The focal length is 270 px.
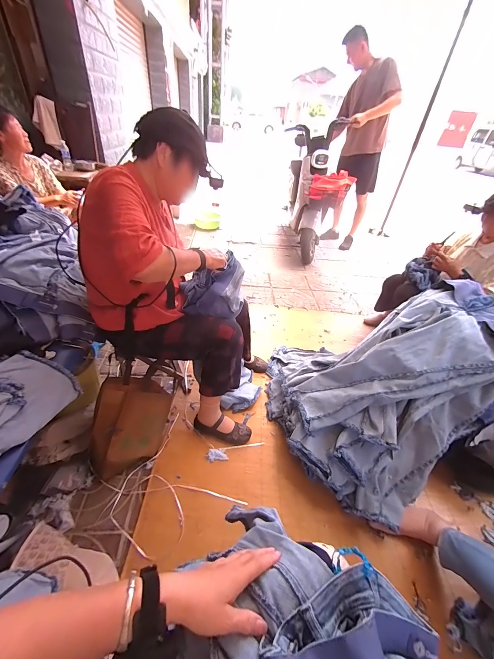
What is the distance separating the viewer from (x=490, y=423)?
0.984m

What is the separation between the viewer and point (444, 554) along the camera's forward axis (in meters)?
0.743

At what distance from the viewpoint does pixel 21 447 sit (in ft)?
1.874

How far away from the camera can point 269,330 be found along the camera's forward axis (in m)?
1.603

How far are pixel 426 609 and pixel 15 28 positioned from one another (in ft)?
10.215

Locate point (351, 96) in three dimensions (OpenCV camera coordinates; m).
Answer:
(0.822, -1.840, 2.146)

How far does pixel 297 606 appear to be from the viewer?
0.364 metres

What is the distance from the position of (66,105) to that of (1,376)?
1985 mm

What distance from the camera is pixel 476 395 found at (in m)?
0.876

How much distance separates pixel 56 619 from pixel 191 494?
65.3 centimetres

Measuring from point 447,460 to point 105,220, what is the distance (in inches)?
54.36

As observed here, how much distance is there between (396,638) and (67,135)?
260.5cm

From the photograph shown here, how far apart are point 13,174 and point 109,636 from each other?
5.882 feet

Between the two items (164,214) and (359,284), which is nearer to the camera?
(164,214)

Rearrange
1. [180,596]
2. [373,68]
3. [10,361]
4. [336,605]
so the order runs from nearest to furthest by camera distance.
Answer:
1. [180,596]
2. [336,605]
3. [10,361]
4. [373,68]

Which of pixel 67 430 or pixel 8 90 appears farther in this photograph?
pixel 8 90

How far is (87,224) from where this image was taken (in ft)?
2.433

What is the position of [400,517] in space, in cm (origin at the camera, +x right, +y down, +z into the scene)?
(49.0, 60.1, 86.9)

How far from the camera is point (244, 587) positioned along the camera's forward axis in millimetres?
368

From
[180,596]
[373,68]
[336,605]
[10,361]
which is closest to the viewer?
[180,596]

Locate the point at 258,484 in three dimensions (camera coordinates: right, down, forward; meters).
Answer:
(0.039, 0.531, 0.933)

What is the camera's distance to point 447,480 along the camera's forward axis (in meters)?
1.002

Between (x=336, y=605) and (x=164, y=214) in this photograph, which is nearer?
(x=336, y=605)
